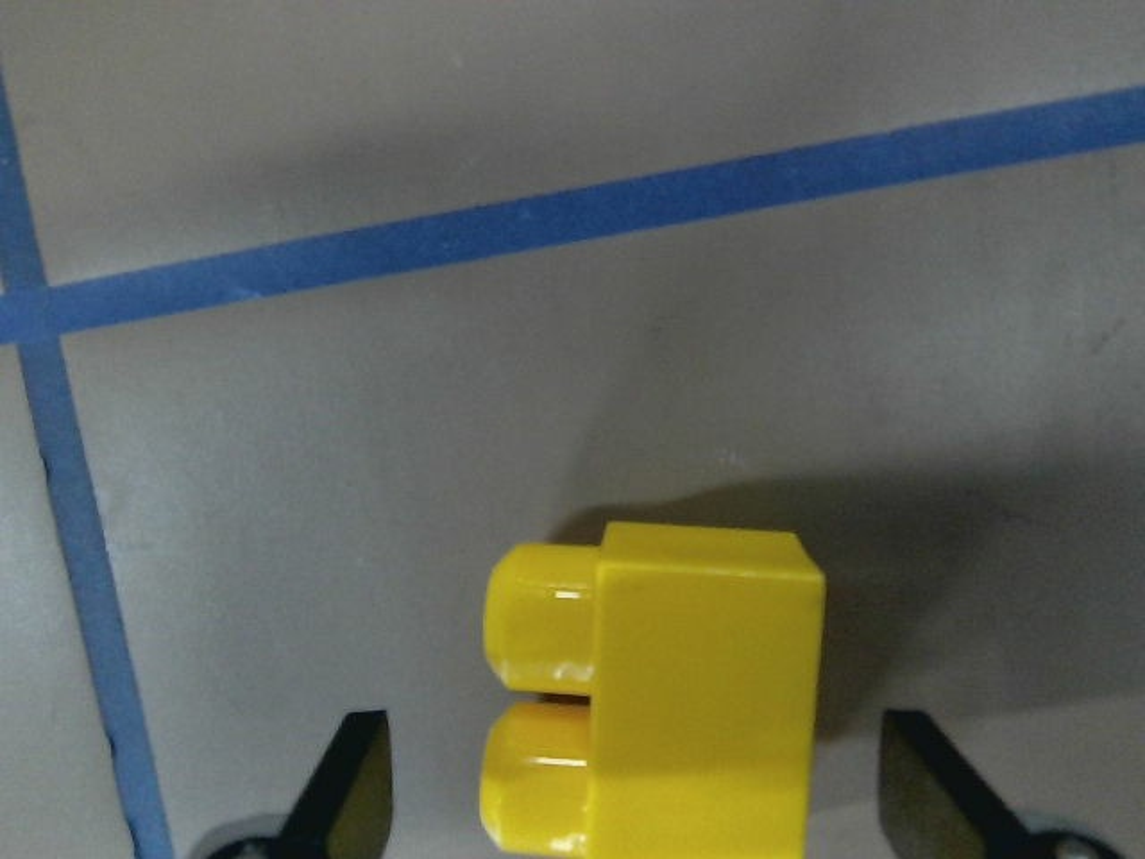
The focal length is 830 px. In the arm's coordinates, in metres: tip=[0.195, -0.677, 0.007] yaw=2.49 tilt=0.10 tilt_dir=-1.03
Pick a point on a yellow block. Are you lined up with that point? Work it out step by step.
Yellow block: pixel (686, 630)
Spot straight below the gripper: (641, 730)
Error right in the picture ≈ 0.008 m
Error up in the picture ≈ 0.026 m
Picture right, in the arm's axes = (cos(yaw), sin(yaw)) = (cos(2.49), sin(2.49)) = (-0.795, 0.606)
Picture up, in the arm's axes = (-sin(yaw), cos(yaw)) = (-0.606, -0.795)
Move = error right × picture right + error up × picture up = 0.008 × (-0.795, 0.606) + 0.026 × (-0.606, -0.795) = (-0.022, -0.016) m
Goal = tip + move = (0.195, -0.677) + (-0.022, -0.016) = (0.173, -0.693) m
Distance to move = √((-0.022)² + (-0.016)²) = 0.027 m
Lined up (within 0.02 m)? 0.027 ≥ 0.02, so no
